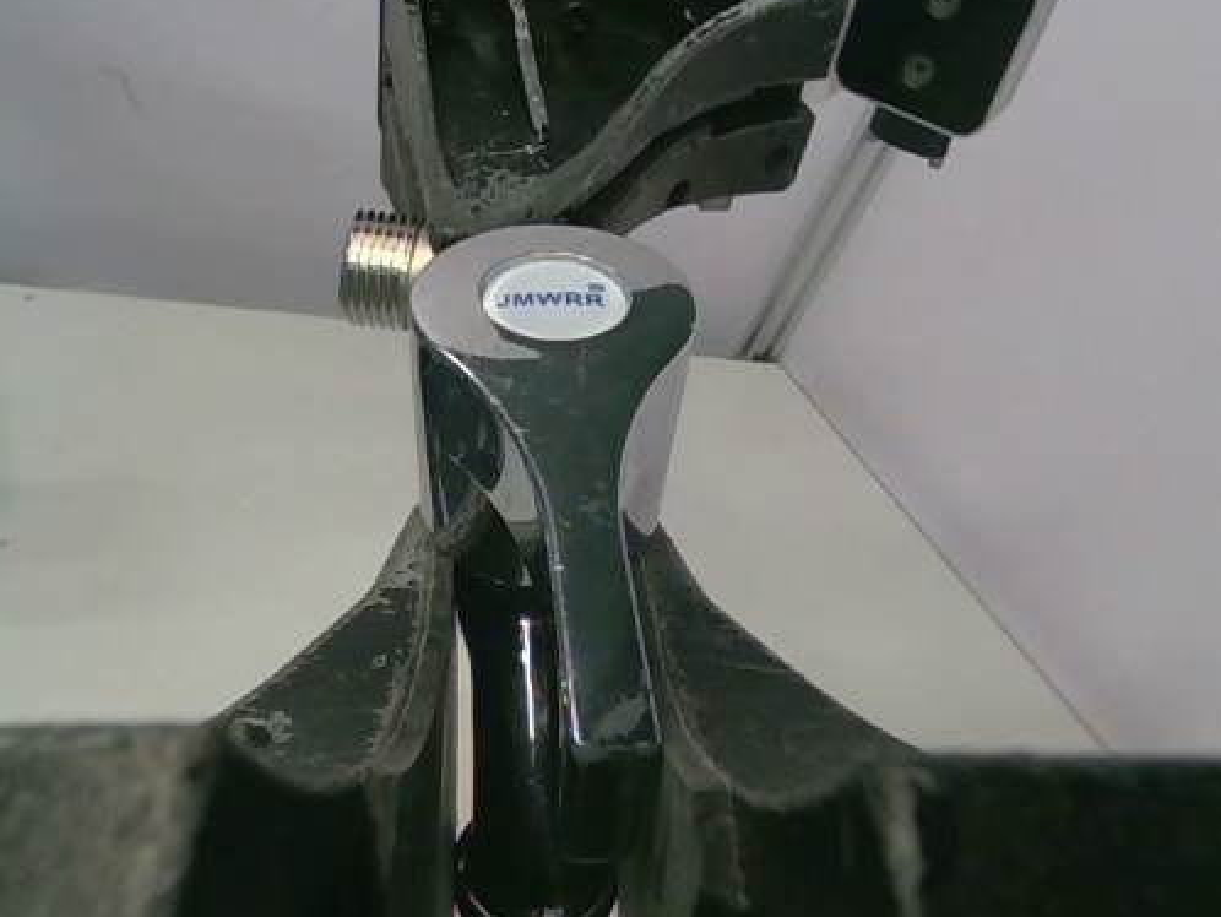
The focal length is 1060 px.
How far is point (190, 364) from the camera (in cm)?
67.2
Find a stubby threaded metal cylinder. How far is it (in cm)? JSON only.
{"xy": [386, 256], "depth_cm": 17.7}
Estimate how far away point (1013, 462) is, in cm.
80.6
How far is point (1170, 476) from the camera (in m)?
0.705
